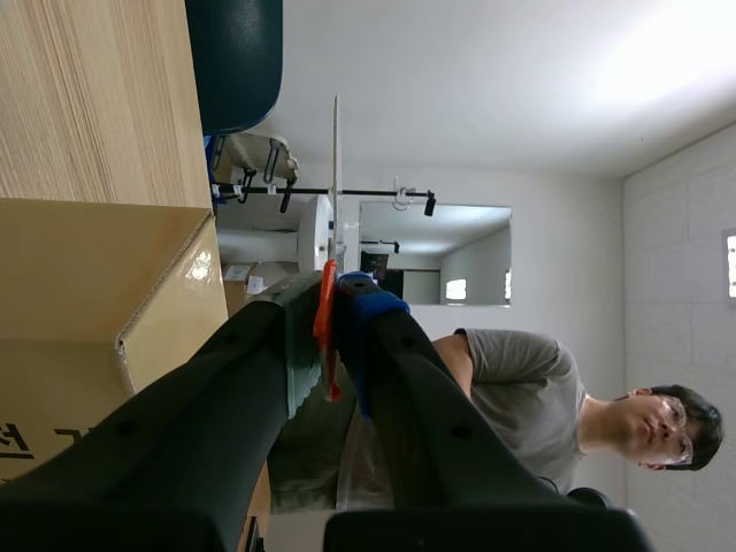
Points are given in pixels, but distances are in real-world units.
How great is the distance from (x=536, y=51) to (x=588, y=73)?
23.8 cm

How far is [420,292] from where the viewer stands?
278.4 cm

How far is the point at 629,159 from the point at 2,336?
8.531 feet

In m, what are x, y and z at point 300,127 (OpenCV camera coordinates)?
(-0.347, -0.682, 2.096)

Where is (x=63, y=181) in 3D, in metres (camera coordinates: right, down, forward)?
(-0.191, -0.057, 0.273)

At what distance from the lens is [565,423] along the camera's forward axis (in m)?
0.921

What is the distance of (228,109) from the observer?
529mm

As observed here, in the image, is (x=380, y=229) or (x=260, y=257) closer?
(x=260, y=257)

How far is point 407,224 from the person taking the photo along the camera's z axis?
9.155 ft

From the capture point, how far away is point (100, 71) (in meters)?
0.305

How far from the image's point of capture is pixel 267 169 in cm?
203.8

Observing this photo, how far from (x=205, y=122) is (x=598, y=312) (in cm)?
244.0

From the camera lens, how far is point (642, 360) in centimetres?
229.5

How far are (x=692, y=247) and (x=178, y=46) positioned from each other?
7.346ft

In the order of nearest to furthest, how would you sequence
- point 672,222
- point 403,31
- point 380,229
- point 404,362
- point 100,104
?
point 404,362, point 100,104, point 403,31, point 672,222, point 380,229

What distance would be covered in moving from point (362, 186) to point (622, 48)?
144.8cm

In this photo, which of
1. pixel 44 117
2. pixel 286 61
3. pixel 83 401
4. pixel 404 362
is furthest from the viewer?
pixel 286 61

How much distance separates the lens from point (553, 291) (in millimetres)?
2484

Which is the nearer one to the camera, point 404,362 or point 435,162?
point 404,362

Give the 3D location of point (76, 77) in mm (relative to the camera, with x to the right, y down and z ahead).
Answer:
(-189, -124, 280)

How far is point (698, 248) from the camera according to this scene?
76.90 inches

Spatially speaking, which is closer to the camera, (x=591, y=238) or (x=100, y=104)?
(x=100, y=104)

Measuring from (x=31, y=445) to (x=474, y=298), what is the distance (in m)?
2.745
